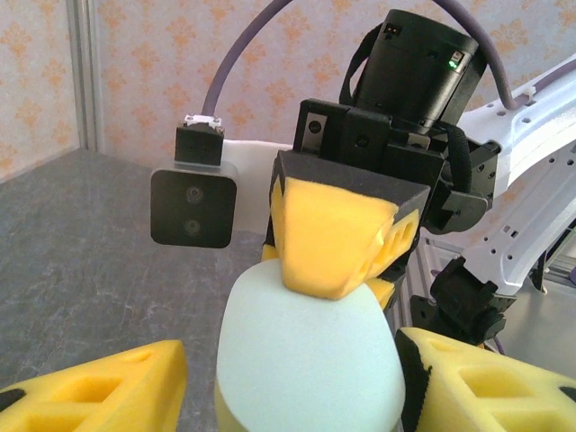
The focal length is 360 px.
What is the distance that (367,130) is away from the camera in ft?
0.493

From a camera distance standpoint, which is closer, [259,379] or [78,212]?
[259,379]

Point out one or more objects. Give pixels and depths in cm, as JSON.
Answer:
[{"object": "case", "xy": [310, 360], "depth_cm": 7.2}]

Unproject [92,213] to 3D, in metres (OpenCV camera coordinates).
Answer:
(-0.327, -0.005, 0.602)

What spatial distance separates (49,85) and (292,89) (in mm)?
474

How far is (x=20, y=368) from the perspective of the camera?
36.5cm

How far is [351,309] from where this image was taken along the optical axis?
8.6cm

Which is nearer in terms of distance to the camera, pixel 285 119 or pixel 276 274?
pixel 276 274

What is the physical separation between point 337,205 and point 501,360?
5.2cm

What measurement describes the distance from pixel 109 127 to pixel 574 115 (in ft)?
2.733

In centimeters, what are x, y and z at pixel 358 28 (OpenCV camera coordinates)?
(13.1, -32.9, 61.4)

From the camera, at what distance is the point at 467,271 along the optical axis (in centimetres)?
46.2

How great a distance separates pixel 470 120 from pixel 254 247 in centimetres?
41.6

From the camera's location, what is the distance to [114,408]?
58 millimetres

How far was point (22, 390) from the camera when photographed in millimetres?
64

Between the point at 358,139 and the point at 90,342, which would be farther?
the point at 90,342

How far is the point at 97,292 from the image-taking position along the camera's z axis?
468 millimetres

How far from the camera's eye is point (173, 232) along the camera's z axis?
0.570 ft
